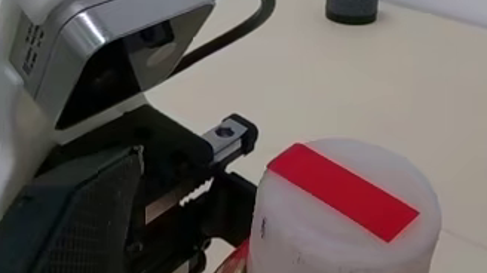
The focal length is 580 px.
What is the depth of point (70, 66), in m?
0.13
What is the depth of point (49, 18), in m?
0.13
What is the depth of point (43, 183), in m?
0.08
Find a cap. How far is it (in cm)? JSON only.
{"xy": [345, 223], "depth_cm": 11.9}
